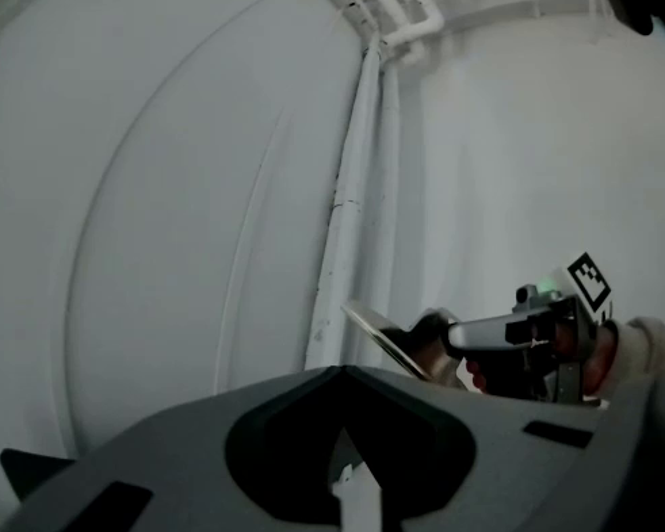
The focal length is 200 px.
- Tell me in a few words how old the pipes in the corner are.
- Can't tell from the photo.
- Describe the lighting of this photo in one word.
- Dim
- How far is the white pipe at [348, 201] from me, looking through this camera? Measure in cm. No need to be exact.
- Estimated at 53 cm.
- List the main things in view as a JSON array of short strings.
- ["white pipes", "white walls", "hand-held gripper device", "black-and-white square marker", "hand", "light-coloured sleeve", "grey and black gripper part in the foreground"]
